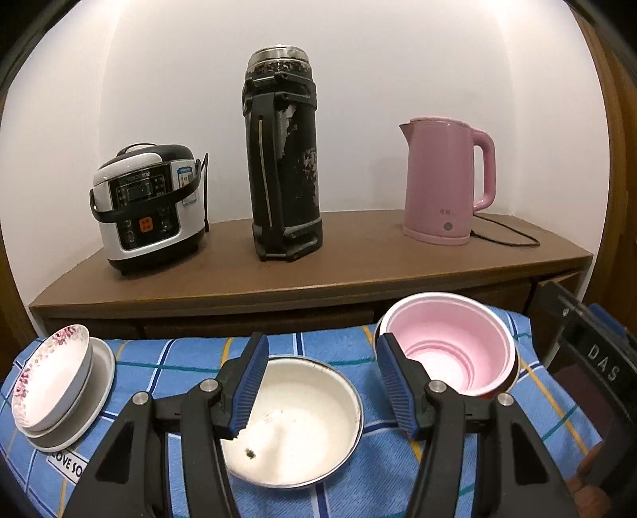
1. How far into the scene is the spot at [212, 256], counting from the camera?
39.1 centimeters
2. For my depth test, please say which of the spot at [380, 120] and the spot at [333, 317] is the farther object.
the spot at [380, 120]
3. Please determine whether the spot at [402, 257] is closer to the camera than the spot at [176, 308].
no
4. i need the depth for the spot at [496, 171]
63.1 centimeters
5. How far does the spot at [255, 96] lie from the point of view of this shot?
25.1 centimeters
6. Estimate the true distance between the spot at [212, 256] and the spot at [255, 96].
26.5 centimeters
